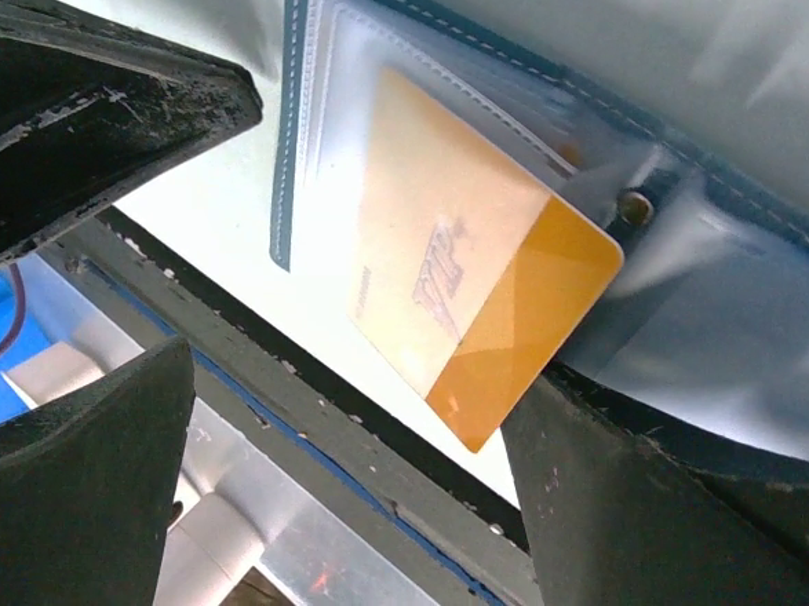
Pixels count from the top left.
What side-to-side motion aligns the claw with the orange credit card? Right: 0.027 m.
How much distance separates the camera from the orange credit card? About 0.109 m.
